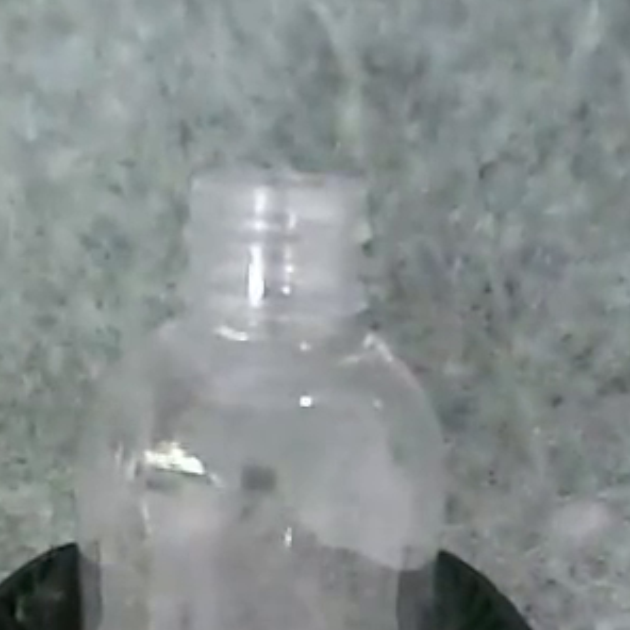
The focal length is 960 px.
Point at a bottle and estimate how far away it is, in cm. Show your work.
Position in the image: (260, 467)
Edge pixels: (84, 553), (435, 553)
Size in the image = 435 - 84 = 351 px
Real size ~ 4.6 cm
Depth = focal length * real size / size in the image = 960 * 4.6 / 351 = 12.6 cm
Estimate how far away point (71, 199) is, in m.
0.115
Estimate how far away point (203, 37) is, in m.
0.109
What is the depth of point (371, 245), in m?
0.118
